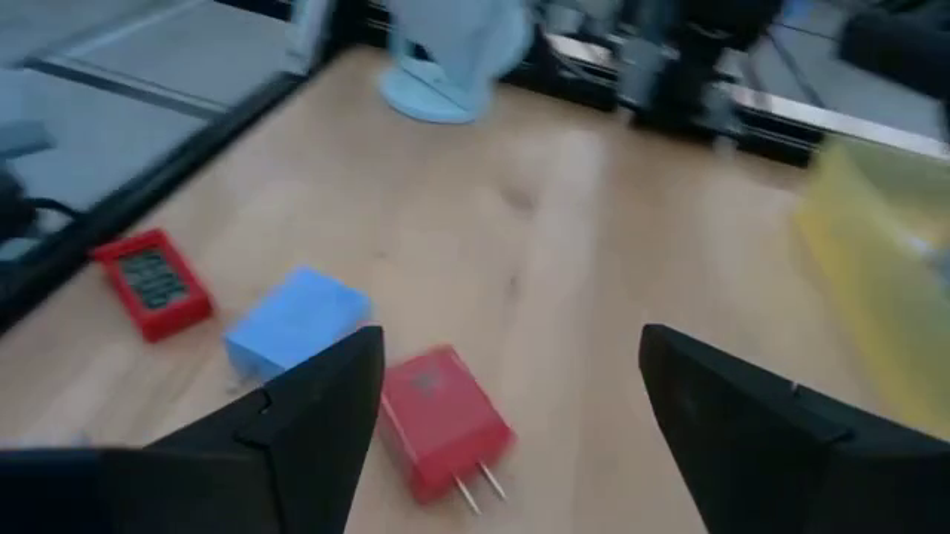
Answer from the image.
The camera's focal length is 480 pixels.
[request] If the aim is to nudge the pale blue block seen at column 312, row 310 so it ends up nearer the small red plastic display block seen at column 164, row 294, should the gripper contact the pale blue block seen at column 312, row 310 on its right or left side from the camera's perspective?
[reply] Right.
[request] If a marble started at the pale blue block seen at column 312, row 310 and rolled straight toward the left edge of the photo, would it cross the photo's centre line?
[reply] No.
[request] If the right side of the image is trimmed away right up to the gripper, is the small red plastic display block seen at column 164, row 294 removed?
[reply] No.
